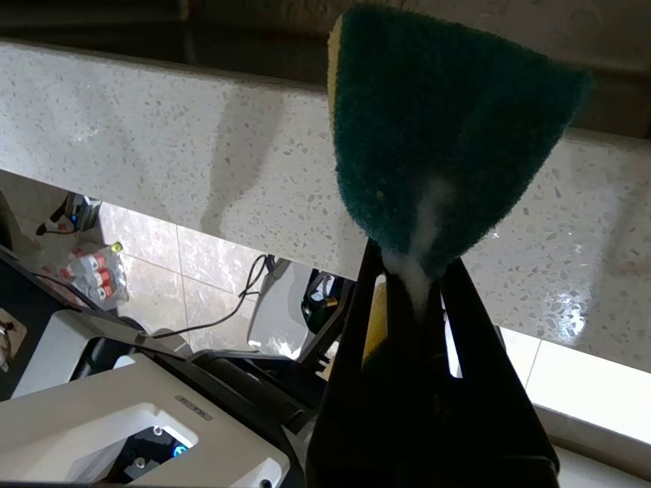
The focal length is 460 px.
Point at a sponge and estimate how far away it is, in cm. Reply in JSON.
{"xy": [453, 103], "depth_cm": 9.0}
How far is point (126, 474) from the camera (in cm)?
45.5
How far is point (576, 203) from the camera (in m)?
0.202
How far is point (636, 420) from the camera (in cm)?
115.1
